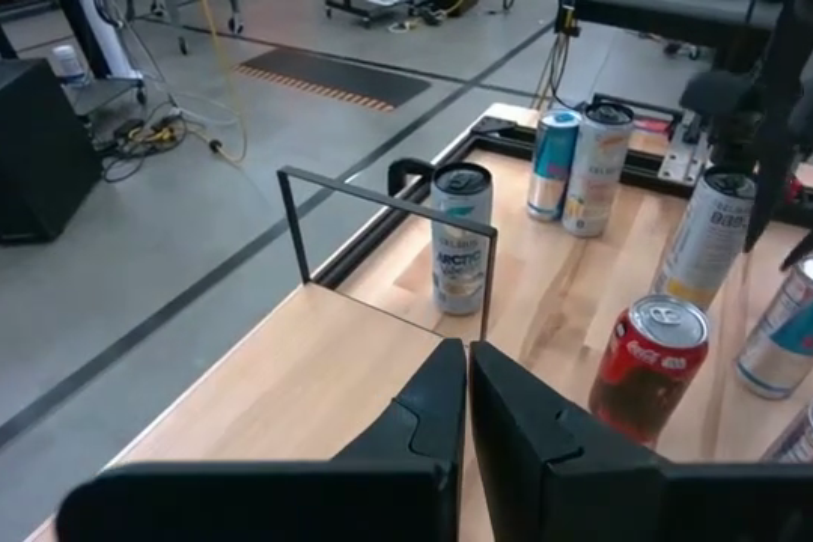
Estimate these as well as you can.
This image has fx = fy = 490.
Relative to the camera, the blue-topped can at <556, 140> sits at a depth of 57.2 cm.
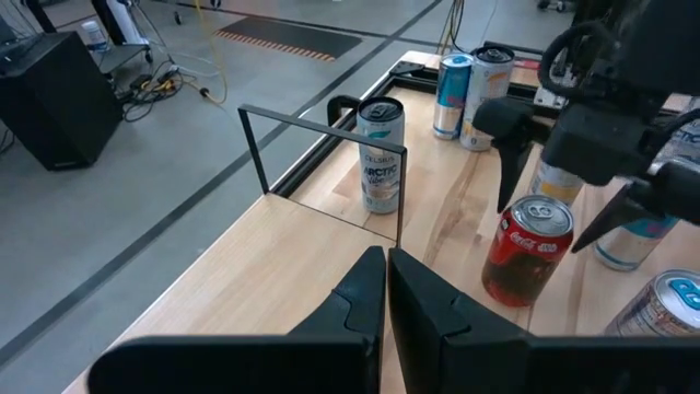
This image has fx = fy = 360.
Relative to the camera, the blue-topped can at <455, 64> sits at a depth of 53.4 cm.
